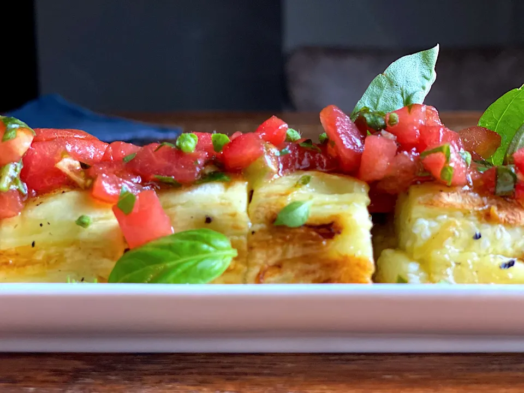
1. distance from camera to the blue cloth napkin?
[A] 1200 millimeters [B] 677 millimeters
[B] 677 millimeters
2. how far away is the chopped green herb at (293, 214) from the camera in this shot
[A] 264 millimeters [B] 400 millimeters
[A] 264 millimeters
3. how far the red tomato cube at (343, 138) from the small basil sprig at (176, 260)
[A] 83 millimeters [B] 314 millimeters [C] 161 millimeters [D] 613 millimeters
[A] 83 millimeters
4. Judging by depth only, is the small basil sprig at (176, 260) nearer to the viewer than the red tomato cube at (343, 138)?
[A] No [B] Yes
[B] Yes
